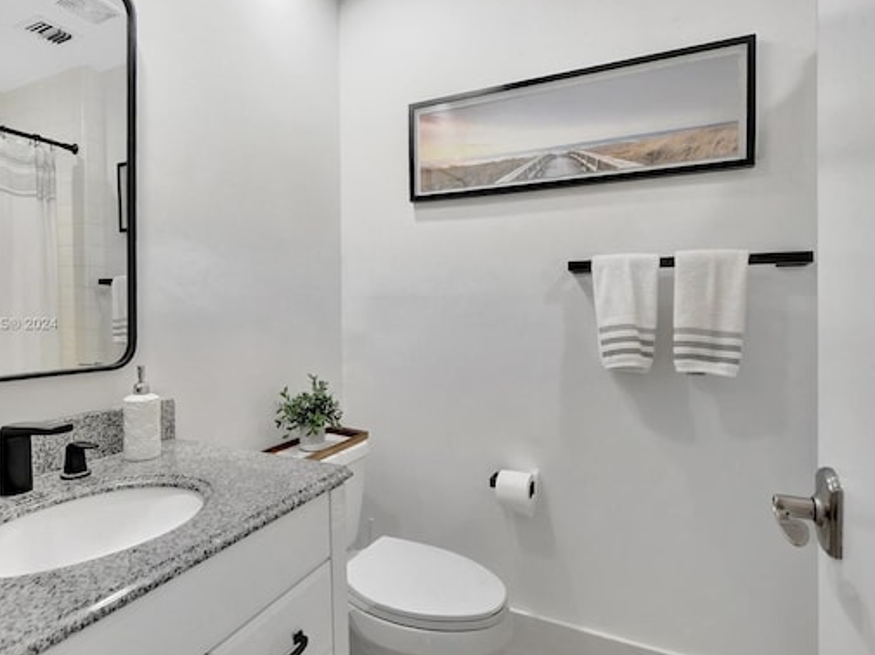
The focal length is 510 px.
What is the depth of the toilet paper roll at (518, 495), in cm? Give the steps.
Endpoints: (491, 488), (539, 488)
True size ≈ 15.7 cm
Size in the image = 539 − 491 = 48 px
Depth = focal length × true size / size in the image = 510 × 15.7 / 48 = 166.8 cm
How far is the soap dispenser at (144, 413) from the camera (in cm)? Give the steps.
Endpoints: (141, 365), (143, 460)
True size ≈ 21.3 cm
Size in the image = √((143 − 141)² + (460 − 365)²) = 95 px
Depth = focal length × true size / size in the image = 510 × 21.3 / 95 = 114.3 cm
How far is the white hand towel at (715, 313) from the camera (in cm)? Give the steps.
Endpoints: (711, 250), (707, 375)
True size ≈ 34.8 cm
Size in the image = √((711 − 707)² + (375 − 250)²) = 125 px
Depth = focal length × true size / size in the image = 510 × 34.8 / 125 = 142.0 cm
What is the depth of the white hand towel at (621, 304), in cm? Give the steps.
Endpoints: (625, 253), (621, 370)
True size ≈ 34.4 cm
Size in the image = √((625 − 621)² + (370 − 253)²) = 117 px
Depth = focal length × true size / size in the image = 510 × 34.4 / 117 = 149.9 cm
